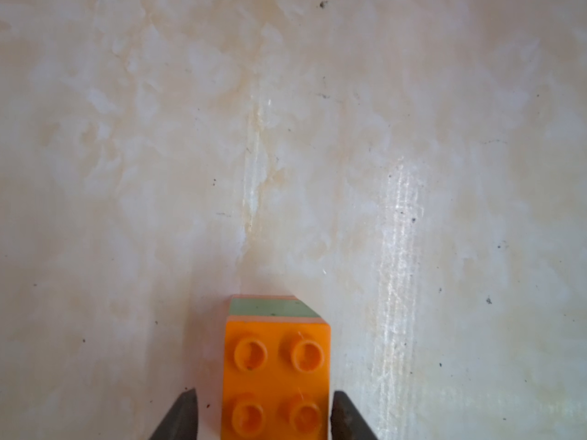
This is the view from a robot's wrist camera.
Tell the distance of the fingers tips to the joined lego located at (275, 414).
8 mm
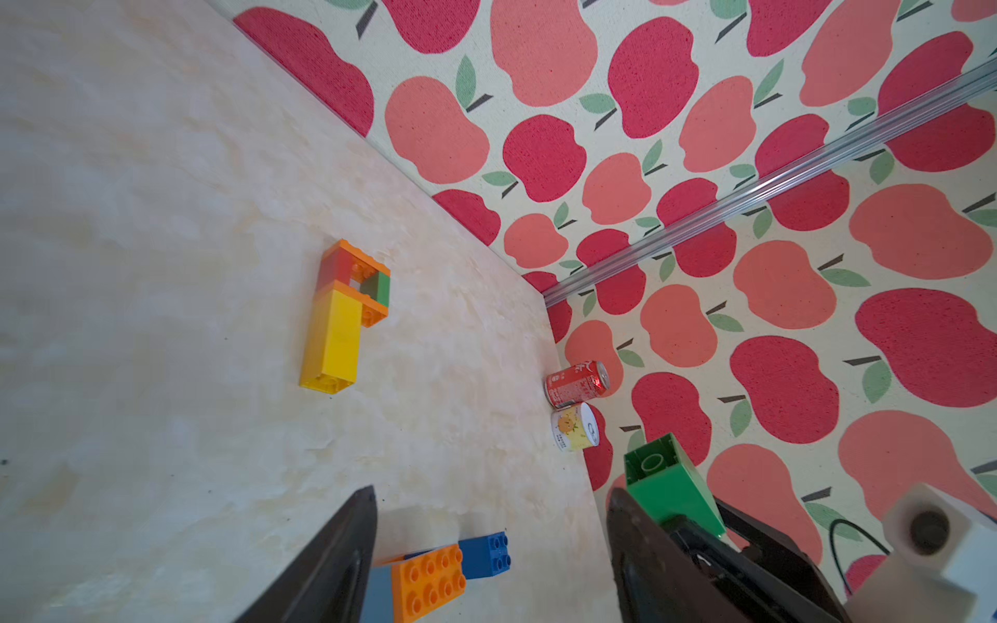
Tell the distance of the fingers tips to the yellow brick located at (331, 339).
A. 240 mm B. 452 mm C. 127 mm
A
